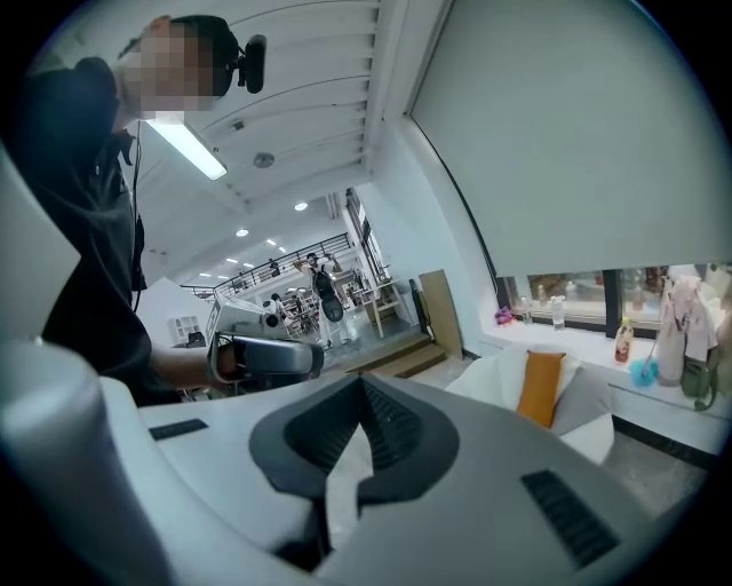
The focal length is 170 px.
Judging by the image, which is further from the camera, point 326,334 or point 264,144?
point 326,334

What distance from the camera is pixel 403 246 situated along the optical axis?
8.180 ft

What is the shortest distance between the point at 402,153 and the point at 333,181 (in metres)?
1.316

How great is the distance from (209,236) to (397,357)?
3568 mm

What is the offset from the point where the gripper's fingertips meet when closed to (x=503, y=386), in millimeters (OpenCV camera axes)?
(799, 495, 646)

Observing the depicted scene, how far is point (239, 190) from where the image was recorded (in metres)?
1.936

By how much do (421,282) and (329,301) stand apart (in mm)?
1550

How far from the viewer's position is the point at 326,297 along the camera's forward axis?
2.931 m

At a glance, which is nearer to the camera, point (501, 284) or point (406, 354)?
point (501, 284)

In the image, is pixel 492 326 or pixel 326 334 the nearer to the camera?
pixel 492 326

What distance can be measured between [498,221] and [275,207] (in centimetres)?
287.0

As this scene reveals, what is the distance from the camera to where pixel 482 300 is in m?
1.353

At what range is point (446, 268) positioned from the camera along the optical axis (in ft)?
5.360

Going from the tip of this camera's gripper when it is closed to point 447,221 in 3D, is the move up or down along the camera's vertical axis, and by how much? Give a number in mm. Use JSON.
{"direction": "up", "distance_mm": 654}

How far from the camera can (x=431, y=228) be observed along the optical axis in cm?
161.3

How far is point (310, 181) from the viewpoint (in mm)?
2387

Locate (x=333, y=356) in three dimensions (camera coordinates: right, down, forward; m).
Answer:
(-0.520, 1.082, 2.695)

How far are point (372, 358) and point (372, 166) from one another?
2.838m

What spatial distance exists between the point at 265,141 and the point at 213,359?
2289mm

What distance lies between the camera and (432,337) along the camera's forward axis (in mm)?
2352

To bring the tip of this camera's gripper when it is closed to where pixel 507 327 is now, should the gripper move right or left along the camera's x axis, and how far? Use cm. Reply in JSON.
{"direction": "right", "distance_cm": 119.3}

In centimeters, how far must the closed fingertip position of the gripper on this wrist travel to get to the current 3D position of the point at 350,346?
292.4

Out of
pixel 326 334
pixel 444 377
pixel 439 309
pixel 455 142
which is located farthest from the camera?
pixel 326 334

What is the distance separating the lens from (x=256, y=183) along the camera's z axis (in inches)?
78.06

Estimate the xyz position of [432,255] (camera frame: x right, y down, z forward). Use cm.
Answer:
(74.1, -38.0, 179.4)

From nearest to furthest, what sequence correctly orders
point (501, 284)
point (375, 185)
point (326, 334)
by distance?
point (501, 284) < point (375, 185) < point (326, 334)

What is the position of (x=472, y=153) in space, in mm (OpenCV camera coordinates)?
(819, -1039, 978)
